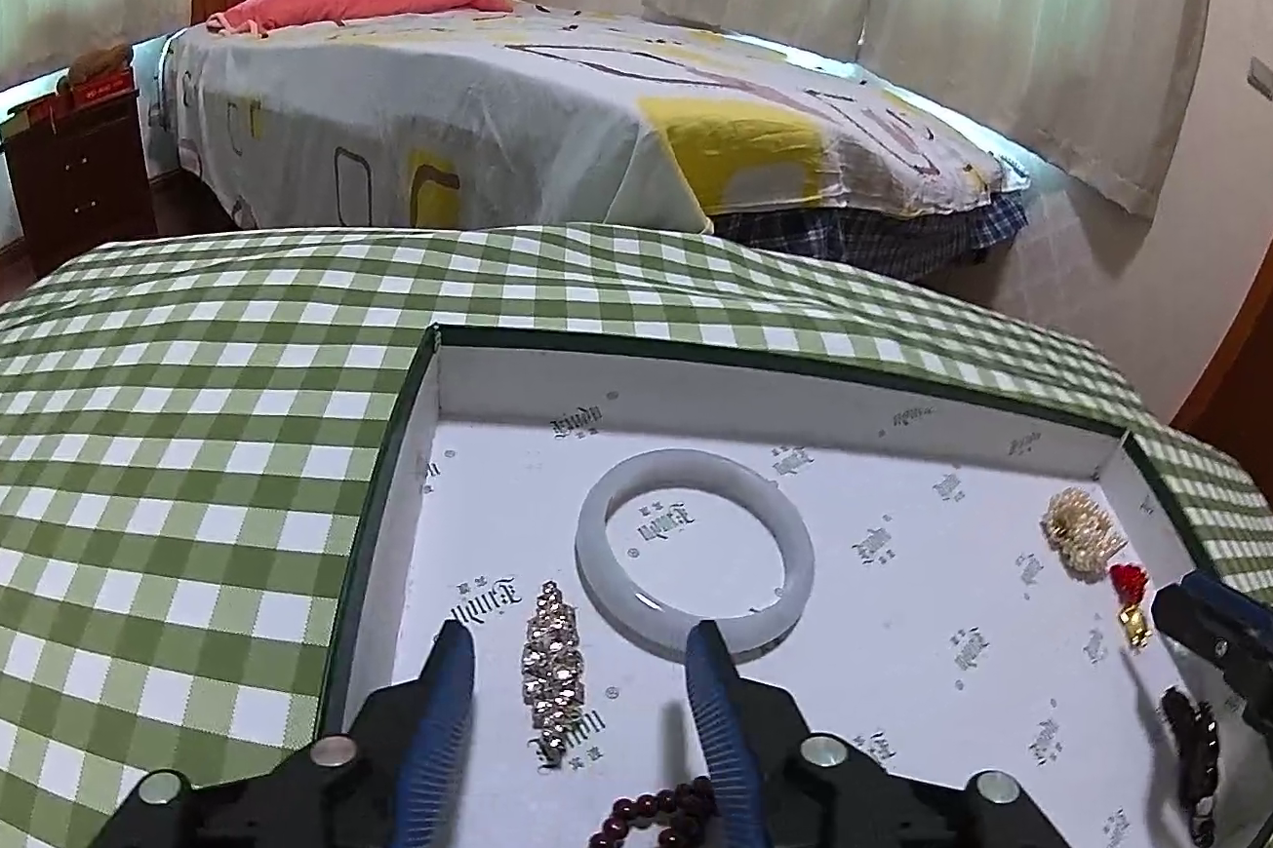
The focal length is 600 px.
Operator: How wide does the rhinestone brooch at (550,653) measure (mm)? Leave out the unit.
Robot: 15
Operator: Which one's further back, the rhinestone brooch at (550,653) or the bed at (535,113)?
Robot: bed
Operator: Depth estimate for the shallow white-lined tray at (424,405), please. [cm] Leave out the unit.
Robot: 17.3
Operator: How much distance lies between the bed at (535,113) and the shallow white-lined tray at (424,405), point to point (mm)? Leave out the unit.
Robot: 325
